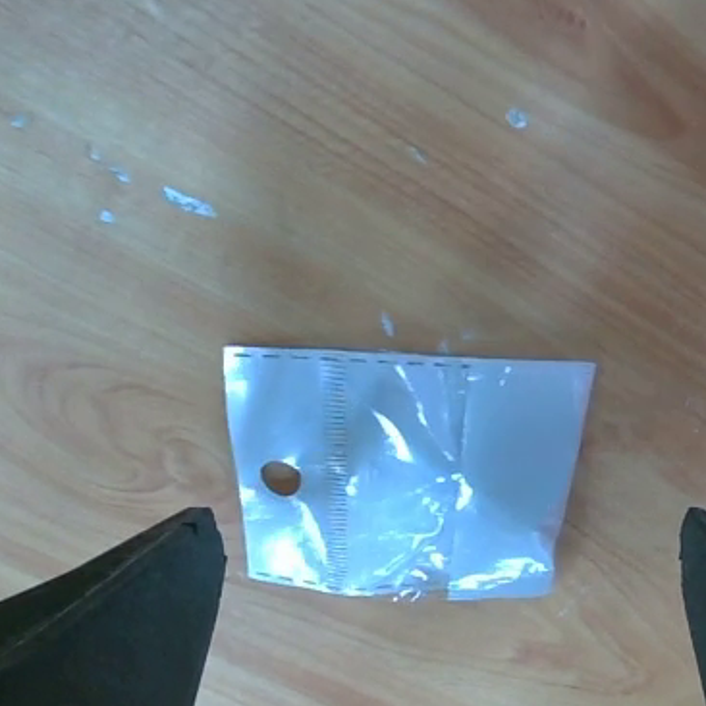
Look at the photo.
Find the true width of the white packet at pixel (406, 454). (in cm) Tell me briefly. About 6.2 centimetres.
